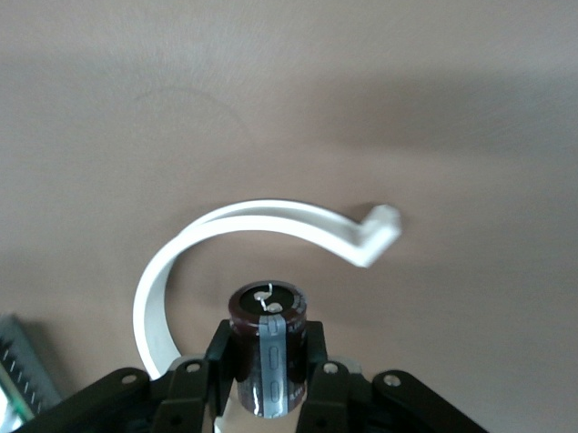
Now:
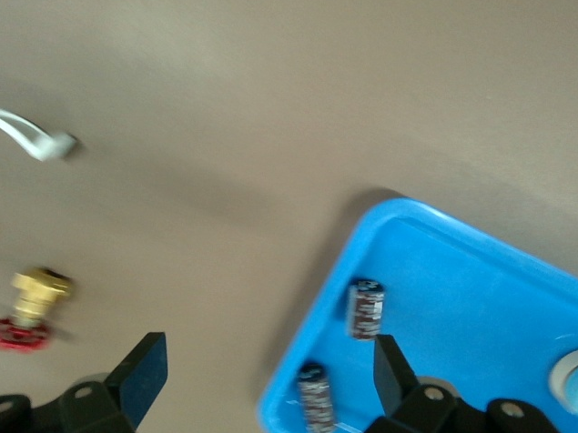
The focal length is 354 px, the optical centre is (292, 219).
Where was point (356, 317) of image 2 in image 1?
out of view
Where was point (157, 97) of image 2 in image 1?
[556, 89]
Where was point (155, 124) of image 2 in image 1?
[550, 140]
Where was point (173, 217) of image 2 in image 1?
out of view
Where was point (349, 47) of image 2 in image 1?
out of view
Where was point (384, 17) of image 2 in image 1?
out of view
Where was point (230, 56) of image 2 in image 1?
out of view
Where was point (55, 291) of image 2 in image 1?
out of view
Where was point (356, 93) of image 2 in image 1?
out of view
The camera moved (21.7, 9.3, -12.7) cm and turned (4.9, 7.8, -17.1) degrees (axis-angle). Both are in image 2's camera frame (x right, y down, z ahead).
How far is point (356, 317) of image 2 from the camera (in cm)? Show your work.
Same point in image 1: out of view, so can't triangulate
Depth by eye ≈ 29.3 cm
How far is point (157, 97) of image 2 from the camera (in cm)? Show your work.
Same point in image 1: (556, 89)
Lens distortion: small
Corrected for the turn = (556, 89) rotated by (-4.9, -7.8, 17.1) degrees = (503, 199)
Parallax in x = 503 − 157 = 346 px
Pixels from centre = 503 − 292 = 211 px
Depth = (focal length × move right − pixels from centre × move ahead) / parallax = (354 × 21.7 − 211 × (-12.7)) / 346 = (7681.8 − (-2679.7)) / 346 = 10361.5 / 346 = 29.9 cm
